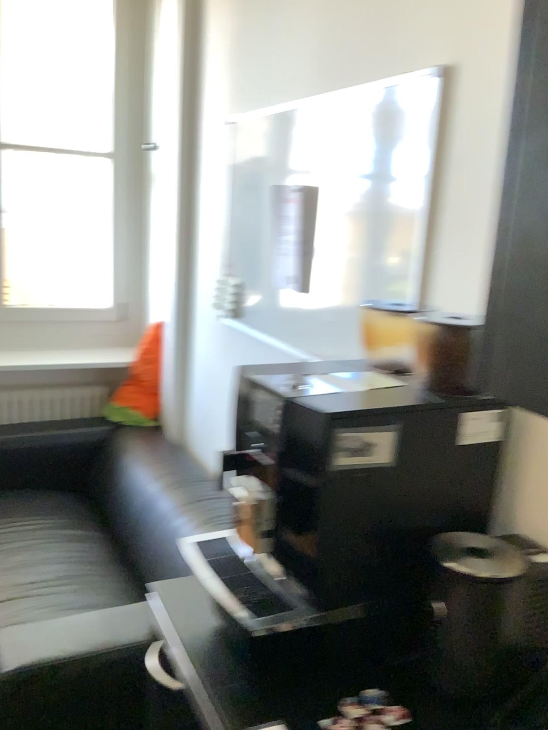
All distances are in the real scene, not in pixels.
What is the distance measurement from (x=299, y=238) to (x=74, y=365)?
170 centimetres

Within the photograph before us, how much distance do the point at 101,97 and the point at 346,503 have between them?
9.32 ft

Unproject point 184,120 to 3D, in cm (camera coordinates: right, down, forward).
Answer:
(-34, -95, 279)

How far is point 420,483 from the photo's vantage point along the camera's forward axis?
42.7 inches

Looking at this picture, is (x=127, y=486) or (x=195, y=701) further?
(x=127, y=486)

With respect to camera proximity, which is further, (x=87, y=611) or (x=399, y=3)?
(x=87, y=611)

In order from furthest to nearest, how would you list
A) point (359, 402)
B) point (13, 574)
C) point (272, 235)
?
point (13, 574), point (272, 235), point (359, 402)

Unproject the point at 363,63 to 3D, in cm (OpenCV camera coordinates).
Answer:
(20, -69, 164)

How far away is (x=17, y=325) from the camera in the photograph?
134 inches

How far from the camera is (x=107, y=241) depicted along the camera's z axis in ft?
11.6

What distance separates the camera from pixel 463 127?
1.34 metres

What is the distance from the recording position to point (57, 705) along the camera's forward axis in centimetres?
158

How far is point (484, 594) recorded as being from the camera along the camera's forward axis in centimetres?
109

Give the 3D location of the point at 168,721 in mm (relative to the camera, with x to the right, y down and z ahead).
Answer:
(-216, 731, 1468)

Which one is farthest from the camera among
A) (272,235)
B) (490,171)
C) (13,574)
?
(13,574)

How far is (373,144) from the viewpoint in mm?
1581

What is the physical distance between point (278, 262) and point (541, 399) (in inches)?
53.5

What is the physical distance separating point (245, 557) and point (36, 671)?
0.69 metres

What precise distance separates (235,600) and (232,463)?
0.72ft

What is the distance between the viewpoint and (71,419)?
3.37 m

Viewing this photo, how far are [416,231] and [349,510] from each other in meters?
0.64

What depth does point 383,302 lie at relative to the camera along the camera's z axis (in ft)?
5.18

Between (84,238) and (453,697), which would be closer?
(453,697)
